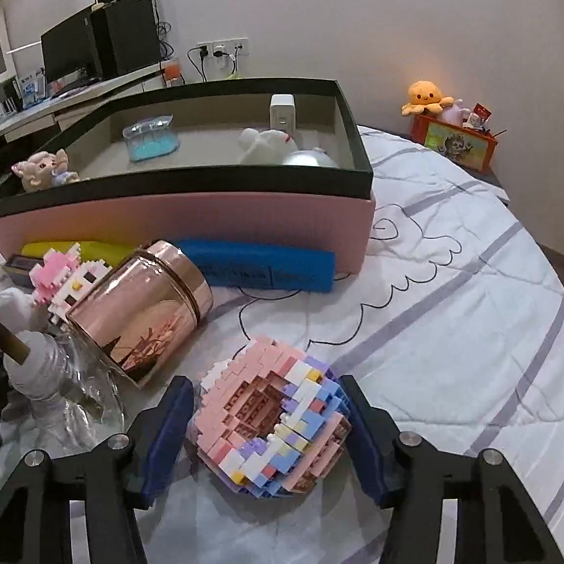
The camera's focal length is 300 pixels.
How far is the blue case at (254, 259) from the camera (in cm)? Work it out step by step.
True size ~ 2.3 cm
Endpoints: (252, 288), (256, 243)
Apparent size = sqrt((256 - 252)**2 + (288 - 243)**2) = 45 px
Depth = focal length * true size / apparent size = 300 * 2.3 / 45 = 15.3 cm
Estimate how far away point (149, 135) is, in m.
0.253
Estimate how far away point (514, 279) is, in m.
0.146
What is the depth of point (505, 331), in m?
0.125
